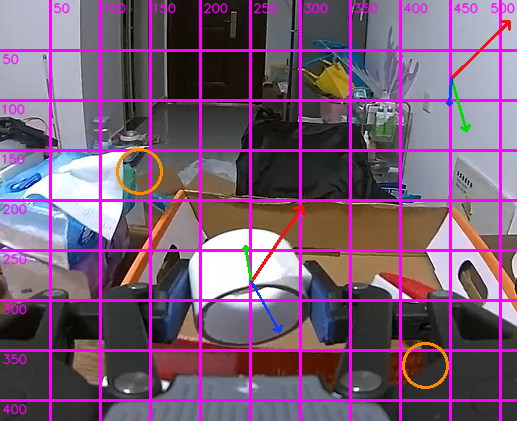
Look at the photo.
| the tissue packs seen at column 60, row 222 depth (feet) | 1.0 |
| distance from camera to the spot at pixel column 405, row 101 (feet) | 5.8 |
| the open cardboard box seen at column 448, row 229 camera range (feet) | 1.4 |
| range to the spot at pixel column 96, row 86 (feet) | 8.5 |
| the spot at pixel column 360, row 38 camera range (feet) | 8.6 |
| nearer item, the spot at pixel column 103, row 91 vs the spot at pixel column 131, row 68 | spot at pixel column 103, row 91 |
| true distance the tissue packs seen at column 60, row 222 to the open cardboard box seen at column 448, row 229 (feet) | 1.3 |
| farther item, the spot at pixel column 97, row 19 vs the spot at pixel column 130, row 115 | spot at pixel column 130, row 115 |
